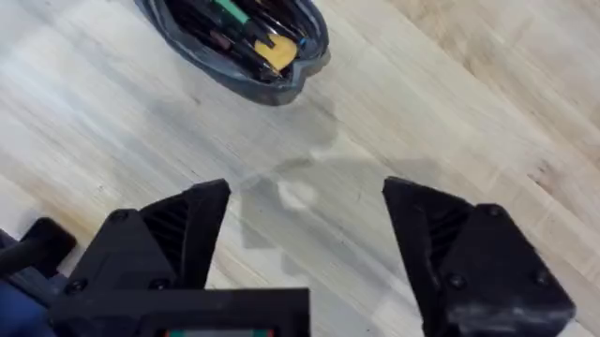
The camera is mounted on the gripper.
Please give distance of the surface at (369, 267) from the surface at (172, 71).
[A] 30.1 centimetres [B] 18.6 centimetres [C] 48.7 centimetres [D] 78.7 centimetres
A
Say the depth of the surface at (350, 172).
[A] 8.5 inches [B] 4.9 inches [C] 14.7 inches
C
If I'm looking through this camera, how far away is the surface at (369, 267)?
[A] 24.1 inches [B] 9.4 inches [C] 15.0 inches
C
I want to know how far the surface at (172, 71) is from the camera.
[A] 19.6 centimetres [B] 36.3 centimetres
B
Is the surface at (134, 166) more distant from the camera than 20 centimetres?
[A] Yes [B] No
A
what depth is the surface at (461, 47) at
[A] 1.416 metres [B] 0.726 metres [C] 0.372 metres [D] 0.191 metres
C
